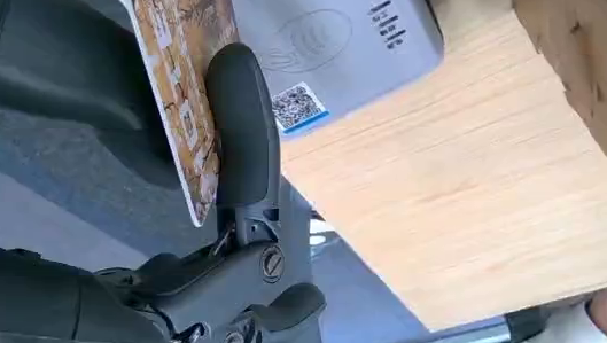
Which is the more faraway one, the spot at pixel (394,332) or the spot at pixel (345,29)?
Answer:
I'd go with the spot at pixel (394,332).
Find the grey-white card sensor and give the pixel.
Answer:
(324,4)
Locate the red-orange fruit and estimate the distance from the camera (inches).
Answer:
I don't see the red-orange fruit anywhere in the frame.
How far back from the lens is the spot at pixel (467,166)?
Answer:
The depth is 13.2 inches.
